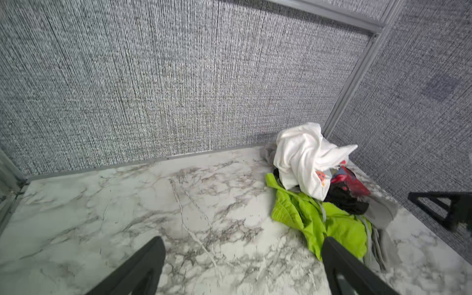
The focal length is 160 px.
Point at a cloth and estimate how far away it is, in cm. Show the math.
Pixel: (305, 157)
Edge pixels: (276, 141), (328, 171)
Span in pixels = √((328 - 276)² + (171 - 141)²) = 60 px
Real span ≈ 16.6 cm
Distance = focal length · real span / span in pixels = 160 · 16.6 / 60 = 44.3 cm
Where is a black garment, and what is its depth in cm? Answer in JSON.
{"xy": [340, 197], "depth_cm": 47.3}
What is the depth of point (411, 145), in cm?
62.2
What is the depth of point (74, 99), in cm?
41.7
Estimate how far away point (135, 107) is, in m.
0.486
